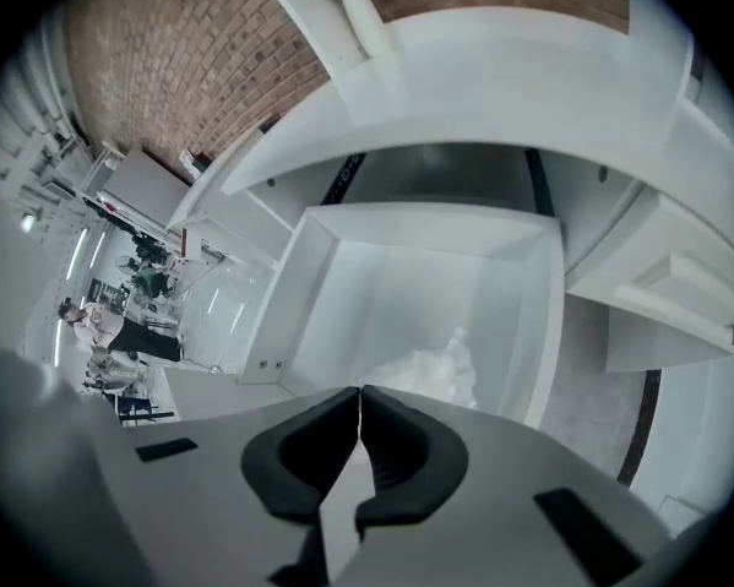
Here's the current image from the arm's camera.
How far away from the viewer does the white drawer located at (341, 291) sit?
That's 29.3 cm.
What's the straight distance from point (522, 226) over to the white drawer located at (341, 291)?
Looks like 25.1 cm.
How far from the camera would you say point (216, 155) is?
89.5 cm from the camera.
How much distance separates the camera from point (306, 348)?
Its depth is about 29.0 cm.
